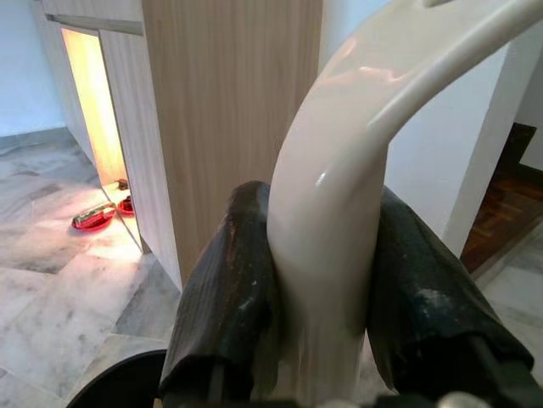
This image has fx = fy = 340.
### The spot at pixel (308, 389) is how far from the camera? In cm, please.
7.5 centimetres.

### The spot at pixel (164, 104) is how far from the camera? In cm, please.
68.1 centimetres.

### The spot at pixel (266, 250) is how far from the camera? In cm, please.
6.2 centimetres.

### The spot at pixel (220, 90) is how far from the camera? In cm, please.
74.2 centimetres.

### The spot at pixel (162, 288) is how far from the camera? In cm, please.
108.1 centimetres.

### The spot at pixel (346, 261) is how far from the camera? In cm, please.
6.1 centimetres.

